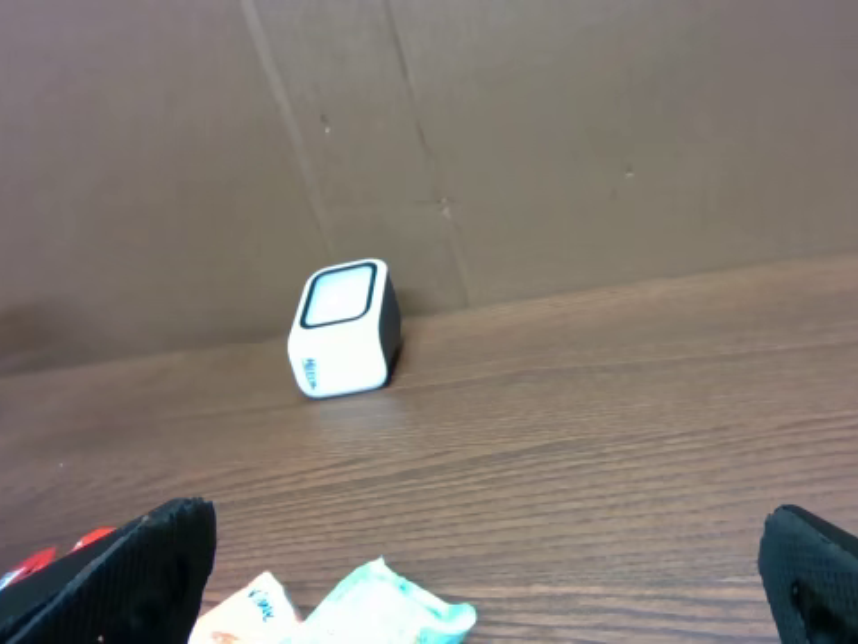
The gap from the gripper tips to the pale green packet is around 220 mm.
